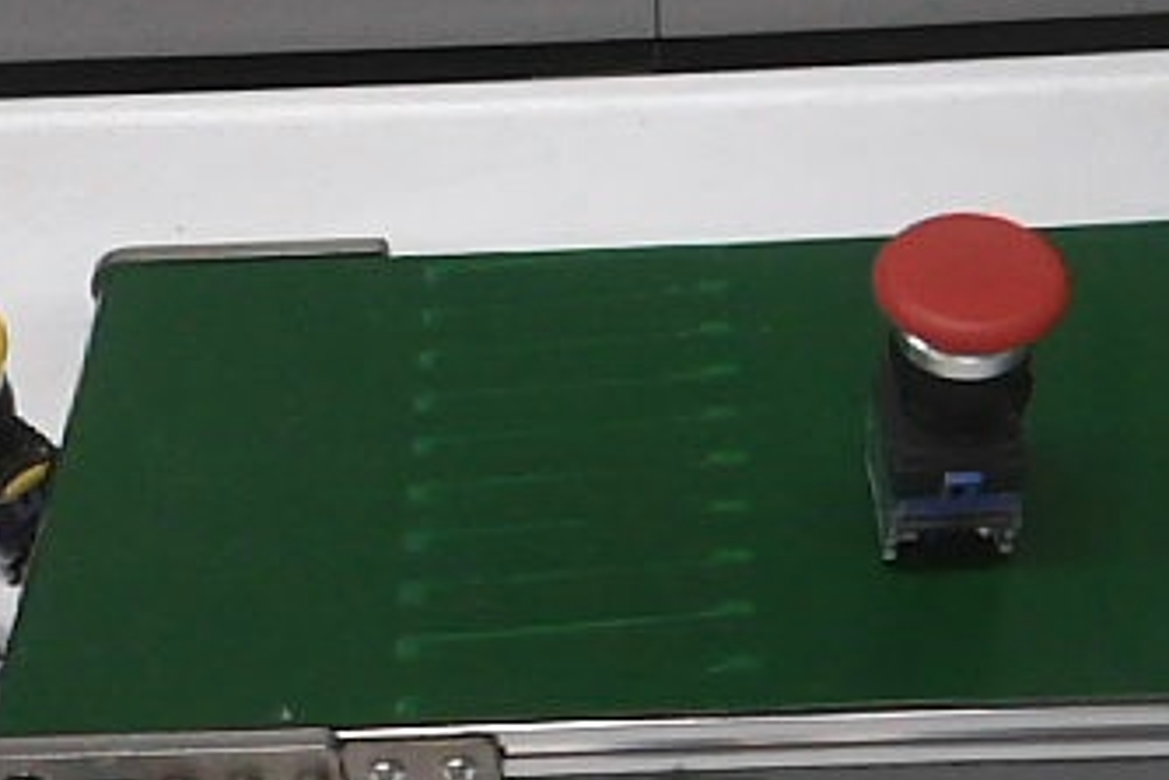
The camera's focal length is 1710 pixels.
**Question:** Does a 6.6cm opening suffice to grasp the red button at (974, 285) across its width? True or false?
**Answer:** True

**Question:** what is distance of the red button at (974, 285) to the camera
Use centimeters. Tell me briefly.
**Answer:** About 34.4cm from the camera.

